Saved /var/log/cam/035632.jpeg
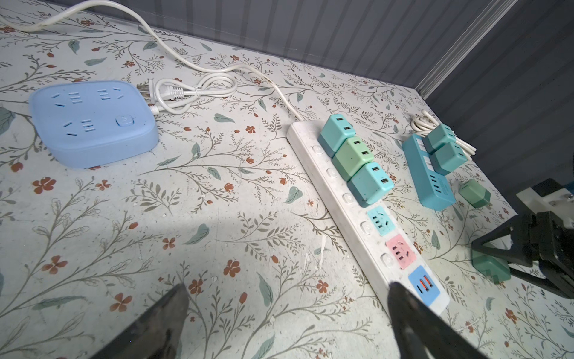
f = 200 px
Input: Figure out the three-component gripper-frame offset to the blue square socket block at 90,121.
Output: The blue square socket block at 90,121 is 20.7 centimetres left, 4.3 centimetres up and 15.8 centimetres forward.
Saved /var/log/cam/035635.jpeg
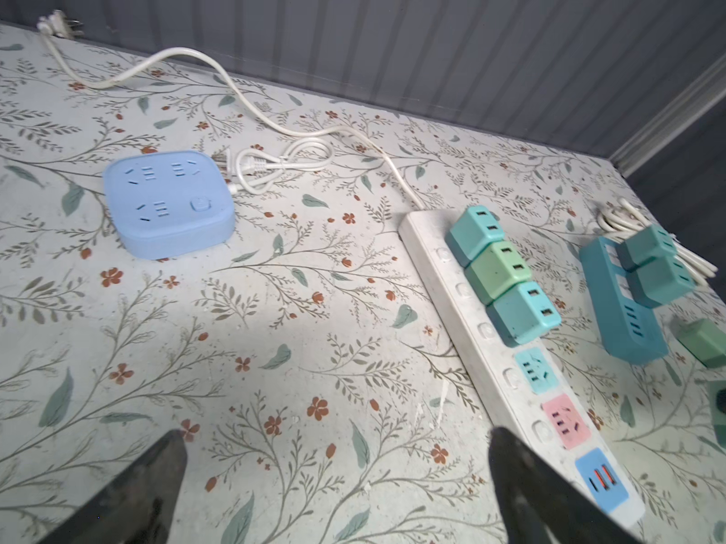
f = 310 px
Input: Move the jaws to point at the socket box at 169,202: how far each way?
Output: That's 14.5 centimetres left and 1.8 centimetres up.
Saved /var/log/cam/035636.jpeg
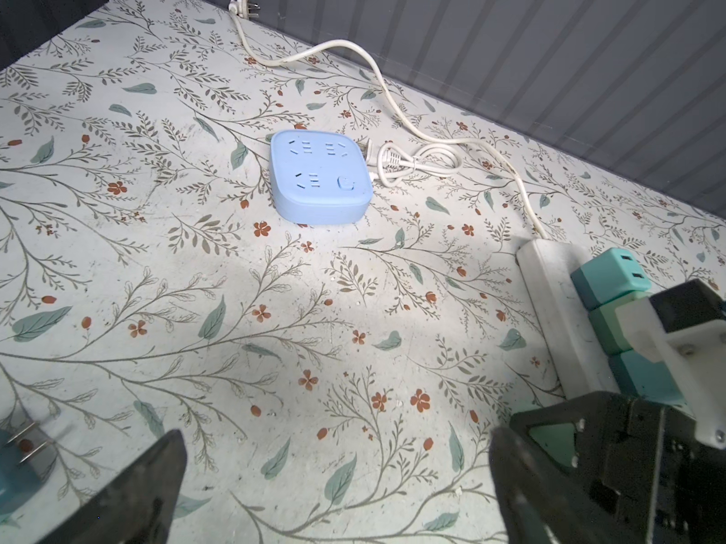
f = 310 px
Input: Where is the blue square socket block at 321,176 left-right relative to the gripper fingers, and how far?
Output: Best guess: 1.1 centimetres left.
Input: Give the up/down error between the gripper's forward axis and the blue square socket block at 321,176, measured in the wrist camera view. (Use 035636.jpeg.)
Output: Shift 3.2 centimetres up to line up.
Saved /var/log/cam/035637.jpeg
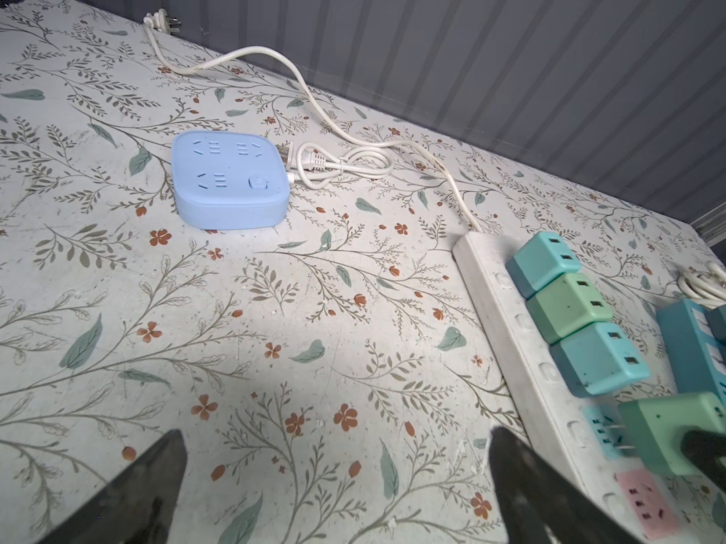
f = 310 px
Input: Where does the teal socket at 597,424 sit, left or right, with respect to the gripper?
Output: The teal socket at 597,424? right.
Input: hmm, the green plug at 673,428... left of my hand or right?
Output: Confirmed: right.
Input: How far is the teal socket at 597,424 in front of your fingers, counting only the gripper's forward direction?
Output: About 9.5 centimetres along the axis.
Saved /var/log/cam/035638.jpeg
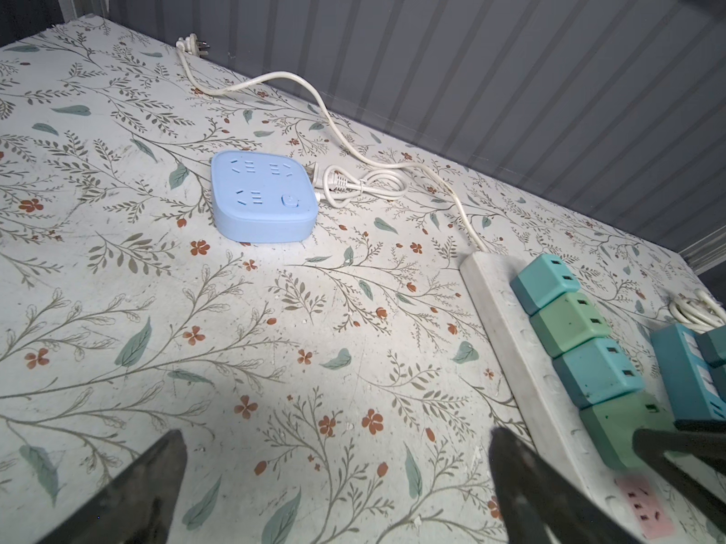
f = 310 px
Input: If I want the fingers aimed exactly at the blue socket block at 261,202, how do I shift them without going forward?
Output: 6.6 centimetres left and 1.5 centimetres up, then it's aligned.
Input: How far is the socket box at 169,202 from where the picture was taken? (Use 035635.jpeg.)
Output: Roughly 27.0 centimetres from the viewpoint.
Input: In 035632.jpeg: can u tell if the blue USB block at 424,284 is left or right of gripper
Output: I'm going with right.
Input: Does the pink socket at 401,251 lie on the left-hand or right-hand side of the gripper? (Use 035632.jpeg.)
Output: From what I can see, right.
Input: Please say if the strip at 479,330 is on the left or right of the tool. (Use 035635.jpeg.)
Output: Right for the strip at 479,330.
